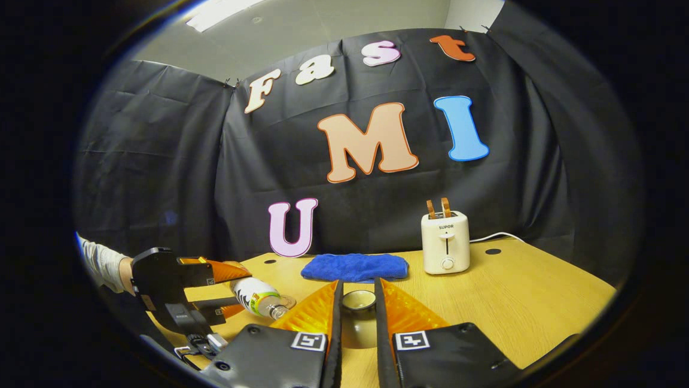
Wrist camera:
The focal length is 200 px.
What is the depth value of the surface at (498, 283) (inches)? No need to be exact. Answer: Approximately 11 in.
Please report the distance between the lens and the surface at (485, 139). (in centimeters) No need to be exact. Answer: Approximately 53 cm.
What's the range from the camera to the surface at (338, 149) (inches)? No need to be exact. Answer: Approximately 30 in.
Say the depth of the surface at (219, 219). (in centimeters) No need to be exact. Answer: Approximately 100 cm.
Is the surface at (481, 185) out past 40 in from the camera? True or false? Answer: False.
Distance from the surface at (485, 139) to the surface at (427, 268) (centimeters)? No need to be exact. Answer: Approximately 55 cm.
